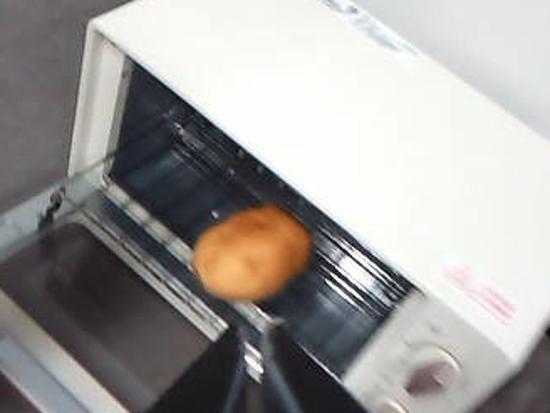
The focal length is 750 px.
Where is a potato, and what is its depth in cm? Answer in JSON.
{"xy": [254, 252], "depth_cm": 51.9}
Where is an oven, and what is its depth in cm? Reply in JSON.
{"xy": [384, 163], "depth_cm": 49.8}
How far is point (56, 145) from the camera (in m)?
0.701
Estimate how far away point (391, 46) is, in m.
0.587
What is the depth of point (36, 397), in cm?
54.3
